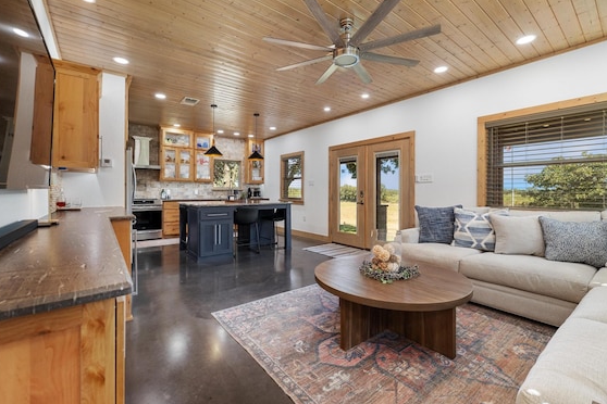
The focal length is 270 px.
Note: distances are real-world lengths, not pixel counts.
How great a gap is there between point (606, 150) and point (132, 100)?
656cm

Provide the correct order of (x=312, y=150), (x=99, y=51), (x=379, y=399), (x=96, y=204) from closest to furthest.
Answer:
(x=379, y=399) → (x=99, y=51) → (x=96, y=204) → (x=312, y=150)

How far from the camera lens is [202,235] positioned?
4.35 meters

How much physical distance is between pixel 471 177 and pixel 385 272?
2625 millimetres

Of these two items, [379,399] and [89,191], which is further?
[89,191]

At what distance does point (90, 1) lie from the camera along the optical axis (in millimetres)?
2187

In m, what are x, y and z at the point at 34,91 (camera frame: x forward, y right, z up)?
(1.43, -1.46, 0.60)

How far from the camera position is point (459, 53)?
319cm

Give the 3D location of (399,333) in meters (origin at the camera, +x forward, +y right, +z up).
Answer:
(2.19, 0.75, -1.02)

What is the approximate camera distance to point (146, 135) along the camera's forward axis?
6.53 m

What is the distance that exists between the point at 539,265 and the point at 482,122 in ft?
7.07

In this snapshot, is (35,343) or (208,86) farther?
(208,86)

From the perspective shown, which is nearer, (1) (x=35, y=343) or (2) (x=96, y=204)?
(1) (x=35, y=343)

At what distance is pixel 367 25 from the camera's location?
2065mm

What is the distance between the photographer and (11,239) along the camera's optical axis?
119 centimetres

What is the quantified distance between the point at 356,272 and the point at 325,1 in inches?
89.6

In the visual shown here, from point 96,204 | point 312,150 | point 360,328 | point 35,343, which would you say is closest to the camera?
point 35,343

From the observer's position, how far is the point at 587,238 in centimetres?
249

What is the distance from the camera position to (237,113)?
218 inches

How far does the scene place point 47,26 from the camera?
7.81 feet

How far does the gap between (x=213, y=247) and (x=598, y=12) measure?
5.20m

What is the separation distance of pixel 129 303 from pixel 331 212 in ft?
13.8

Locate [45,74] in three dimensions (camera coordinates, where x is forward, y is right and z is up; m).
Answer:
(1.64, -1.62, 0.80)
